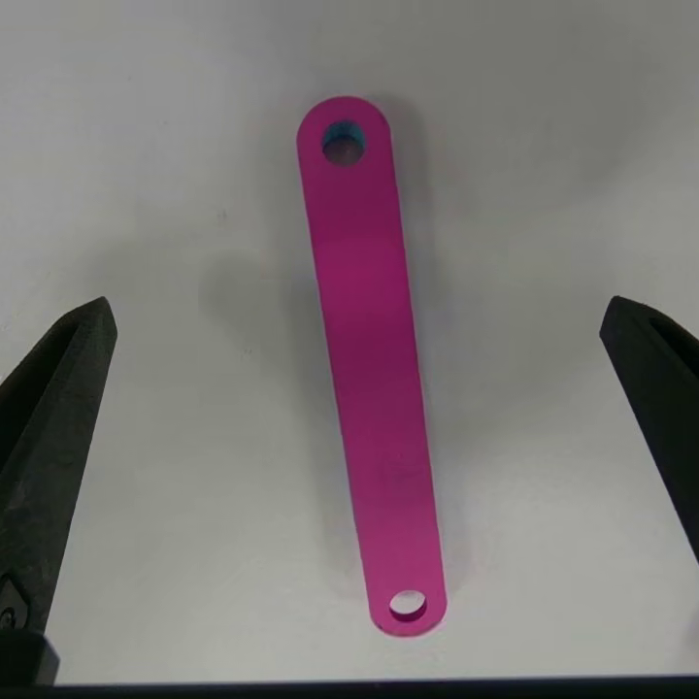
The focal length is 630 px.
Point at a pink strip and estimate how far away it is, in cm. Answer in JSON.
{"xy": [349, 190], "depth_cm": 13.5}
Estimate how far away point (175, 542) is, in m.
0.164
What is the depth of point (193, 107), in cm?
14.0
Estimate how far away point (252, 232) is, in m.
0.146
